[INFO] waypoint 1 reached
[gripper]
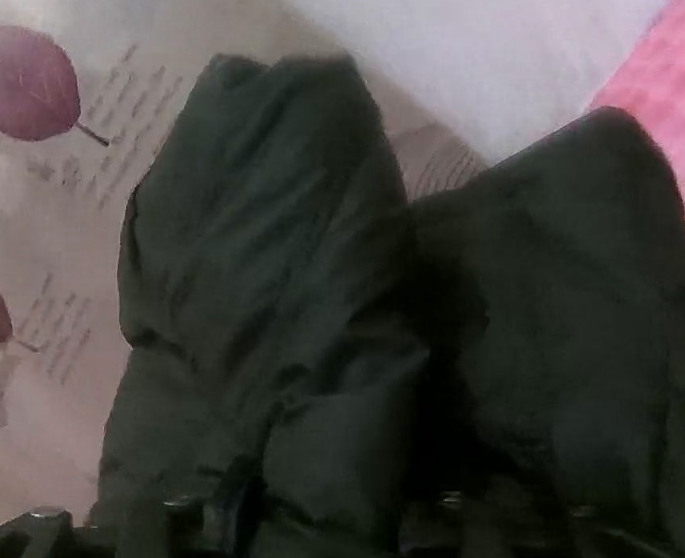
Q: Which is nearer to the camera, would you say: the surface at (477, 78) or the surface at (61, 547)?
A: surface at (61, 547)
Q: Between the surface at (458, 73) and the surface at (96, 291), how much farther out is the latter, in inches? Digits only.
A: 6.2
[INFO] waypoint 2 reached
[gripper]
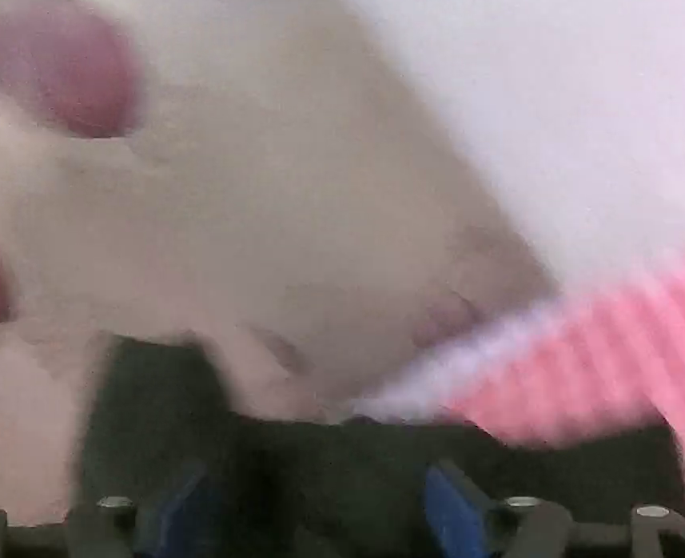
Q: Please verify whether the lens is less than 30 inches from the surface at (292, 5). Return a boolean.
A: True
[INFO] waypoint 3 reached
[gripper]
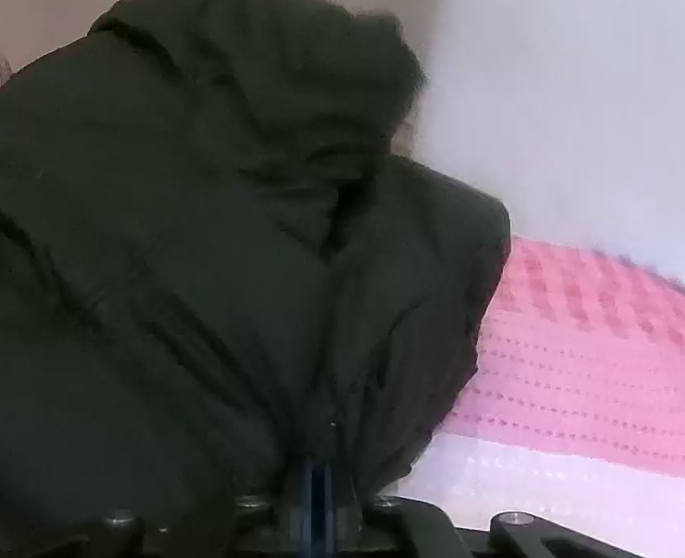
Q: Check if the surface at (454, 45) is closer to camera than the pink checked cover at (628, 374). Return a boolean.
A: False
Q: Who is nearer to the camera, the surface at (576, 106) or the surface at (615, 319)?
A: surface at (615, 319)
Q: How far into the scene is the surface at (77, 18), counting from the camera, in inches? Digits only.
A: 22.0
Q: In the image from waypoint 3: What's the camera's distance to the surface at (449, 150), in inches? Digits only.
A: 20.5
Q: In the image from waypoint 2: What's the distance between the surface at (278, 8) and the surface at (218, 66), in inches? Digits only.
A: 2.2
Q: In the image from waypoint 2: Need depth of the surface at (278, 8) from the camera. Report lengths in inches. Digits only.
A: 14.2
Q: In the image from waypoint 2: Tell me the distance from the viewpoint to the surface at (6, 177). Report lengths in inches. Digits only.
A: 19.5
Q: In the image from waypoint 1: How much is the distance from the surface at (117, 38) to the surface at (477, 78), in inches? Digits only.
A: 10.6
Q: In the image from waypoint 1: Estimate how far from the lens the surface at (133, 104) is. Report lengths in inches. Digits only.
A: 17.1
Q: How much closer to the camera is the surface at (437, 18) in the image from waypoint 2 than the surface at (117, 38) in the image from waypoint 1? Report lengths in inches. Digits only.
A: 2.7
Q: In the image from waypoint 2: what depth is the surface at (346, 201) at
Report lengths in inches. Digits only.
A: 16.2
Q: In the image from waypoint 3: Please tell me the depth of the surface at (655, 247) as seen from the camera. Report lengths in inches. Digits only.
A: 19.6
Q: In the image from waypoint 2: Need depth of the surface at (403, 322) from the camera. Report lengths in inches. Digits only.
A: 17.5
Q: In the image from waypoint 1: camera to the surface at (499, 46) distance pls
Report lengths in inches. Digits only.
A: 15.3
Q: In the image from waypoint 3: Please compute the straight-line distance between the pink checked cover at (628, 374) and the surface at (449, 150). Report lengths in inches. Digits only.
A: 10.5
